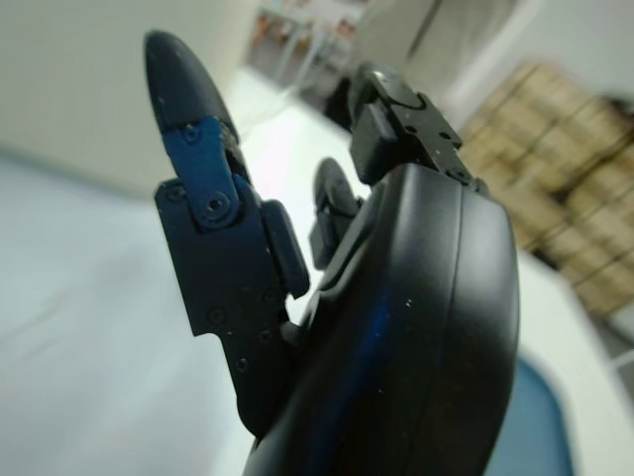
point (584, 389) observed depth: 38 centimeters
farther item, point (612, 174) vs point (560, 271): point (560, 271)
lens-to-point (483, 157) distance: 264 centimeters
